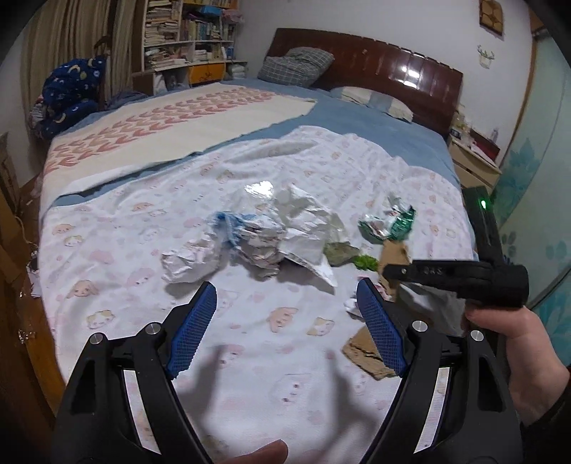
How far is point (309, 277) from where the picture was taken in centimeters? It's roughly 24.0 cm from the lens.
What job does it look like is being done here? Someone seems to be clearing crumpled items and scraps off a bed.
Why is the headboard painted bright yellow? It isn't yellow; it's dark brown wood.
I need to know which of the dark wooden headboard at (393, 68) and the white cartoon-print sheet at (271, 375) is farther from the camera. That's the dark wooden headboard.
For this image, determine the depth of point (244, 67). Measure in centimeters. 192.5 cm from the camera.
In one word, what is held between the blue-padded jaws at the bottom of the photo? Nothing
